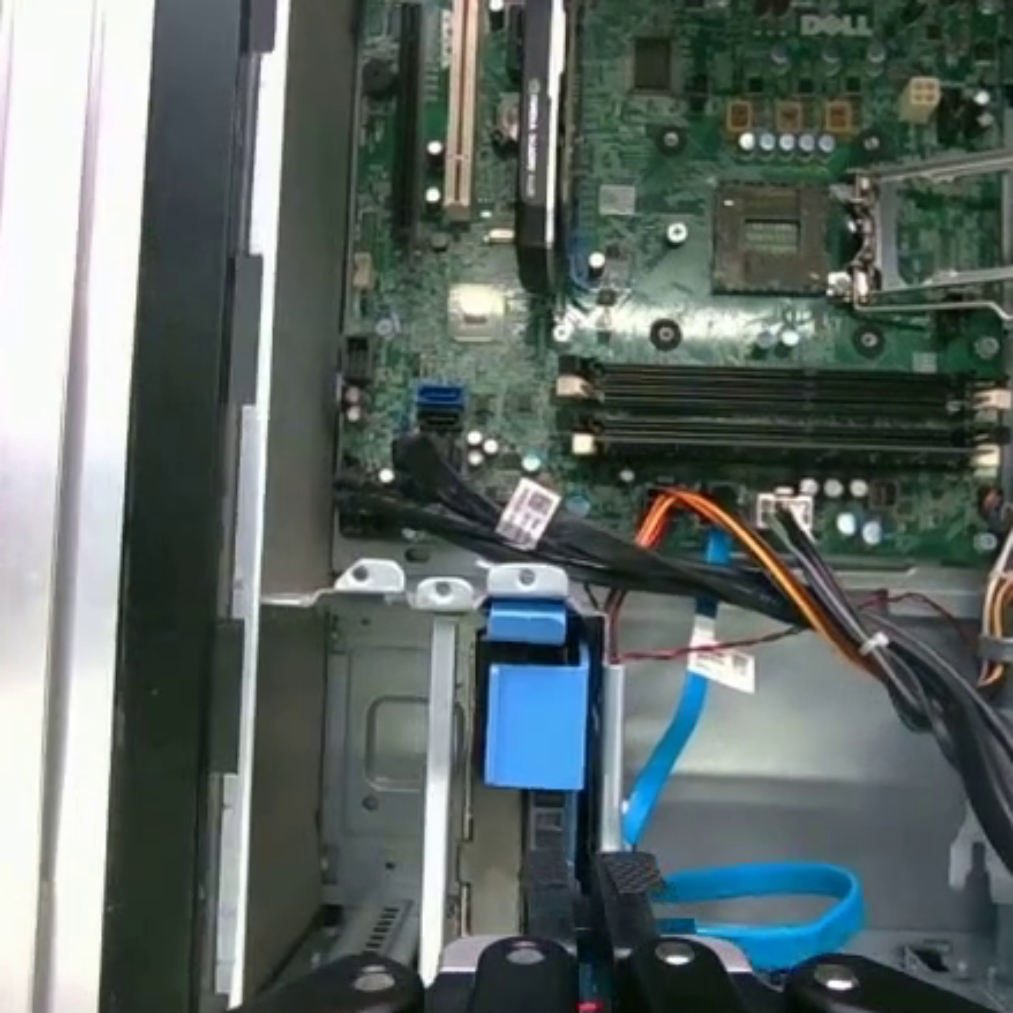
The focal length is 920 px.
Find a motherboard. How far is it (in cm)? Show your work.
Pixel: (619, 252)
Opposite edges: (352, 255), (965, 272)
Apparent span = √((965 - 352)² + (272 - 255)²) = 613 px
Actual span ≈ 22.3 cm
Depth = focal length · actual span / apparent span = 920 · 22.3 / 613 = 33.5 cm
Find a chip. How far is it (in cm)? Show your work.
Pixel: (769, 224)
Opposite edges: (714, 239), (824, 239)
Apparent span = 824 - 714 = 110 px
Actual span ≈ 4.1 cm
Depth = focal length · actual span / apparent span = 920 · 4.1 / 110 = 34.3 cm
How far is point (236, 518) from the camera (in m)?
0.19
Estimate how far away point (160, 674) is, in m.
0.18
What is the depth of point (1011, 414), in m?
0.34
